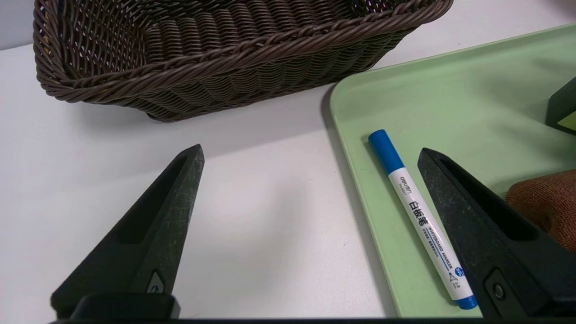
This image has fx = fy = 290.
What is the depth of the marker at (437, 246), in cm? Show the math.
Actual span ≈ 14.4 cm
Edges: (377, 131), (470, 309)
Span in the image = √((470 - 377)² + (309 - 131)²) = 201 px
Depth = focal length · actual span / span in the image = 290 · 14.4 / 201 = 20.8 cm
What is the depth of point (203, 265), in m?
0.232
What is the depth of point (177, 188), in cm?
9.1
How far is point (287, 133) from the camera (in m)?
0.274
